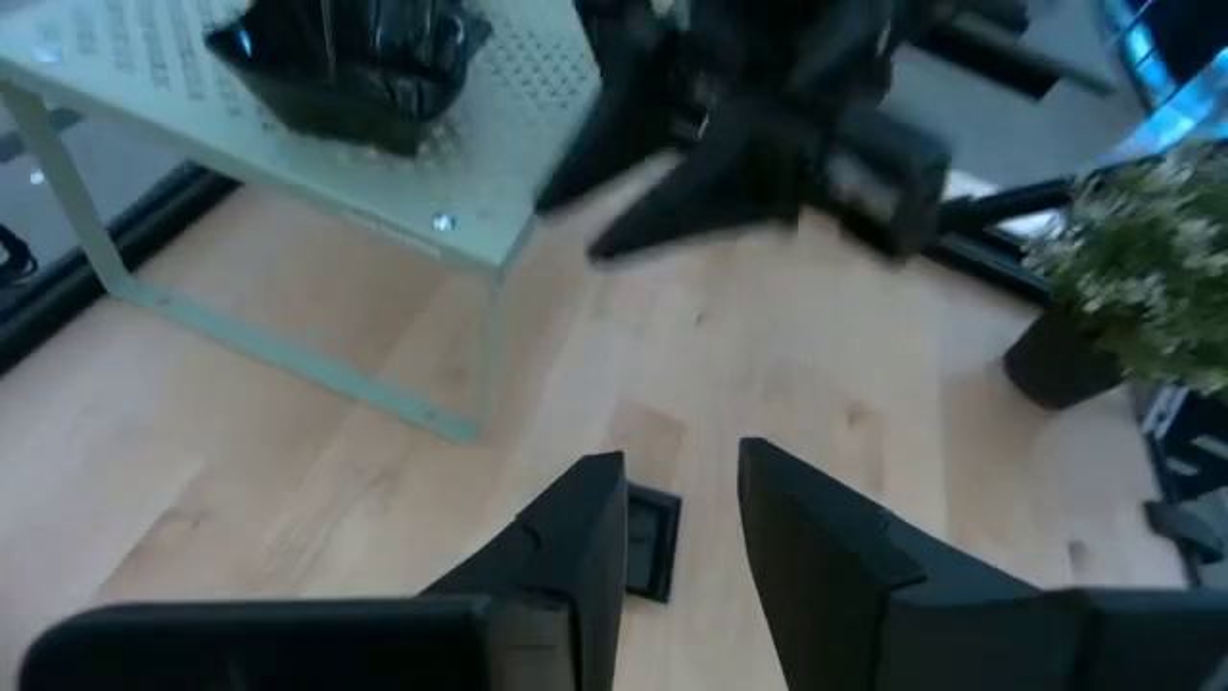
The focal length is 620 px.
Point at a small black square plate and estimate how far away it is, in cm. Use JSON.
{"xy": [655, 507], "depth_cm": 36.4}
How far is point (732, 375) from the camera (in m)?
0.44
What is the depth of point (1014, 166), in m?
0.72
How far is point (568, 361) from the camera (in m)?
0.41
